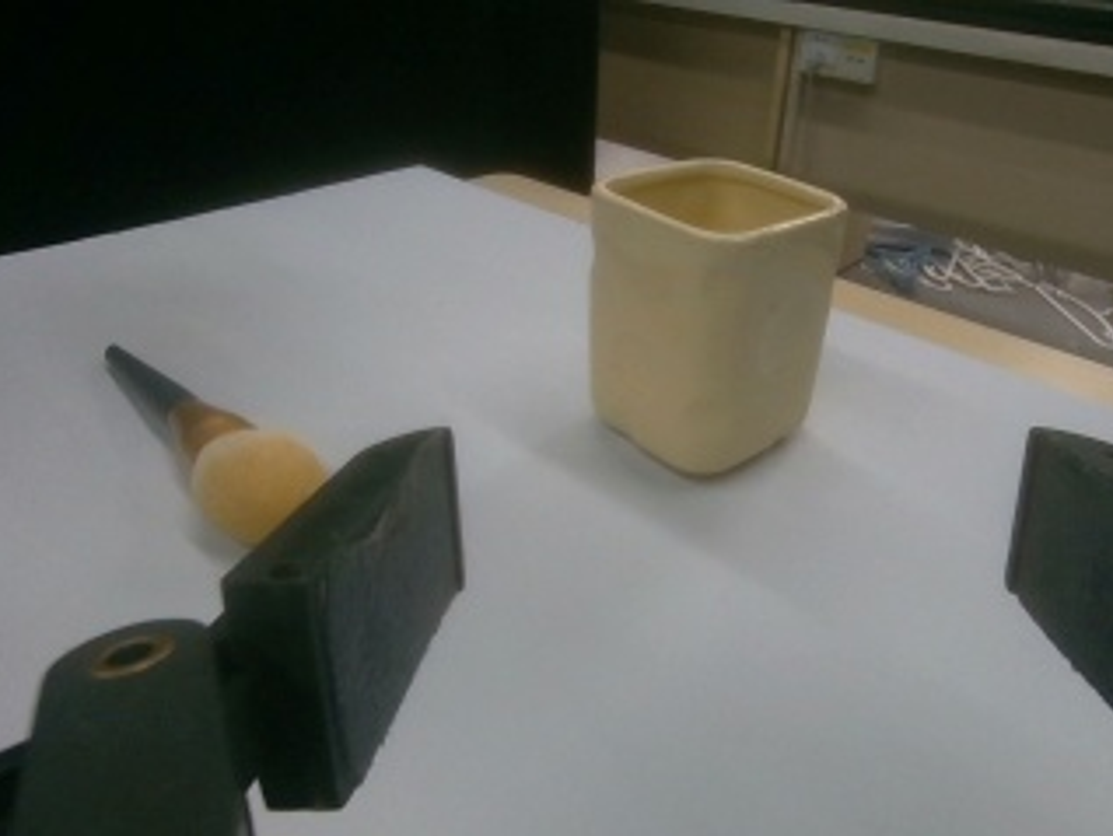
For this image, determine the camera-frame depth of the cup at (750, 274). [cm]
27.1
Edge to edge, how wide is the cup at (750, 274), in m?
0.097
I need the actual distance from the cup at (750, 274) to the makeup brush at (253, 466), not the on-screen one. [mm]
190
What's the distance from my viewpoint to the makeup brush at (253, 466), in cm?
27.0
